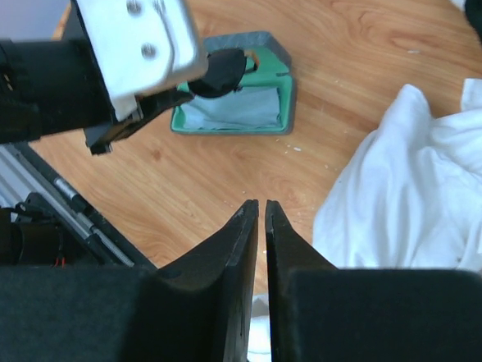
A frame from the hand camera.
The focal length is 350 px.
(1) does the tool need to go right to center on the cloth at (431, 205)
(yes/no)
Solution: yes
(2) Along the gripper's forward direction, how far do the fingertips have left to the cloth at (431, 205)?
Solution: Ignoring sideways offset, the cloth at (431, 205) is ahead of the fingertips along the tool axis by 7.5cm.
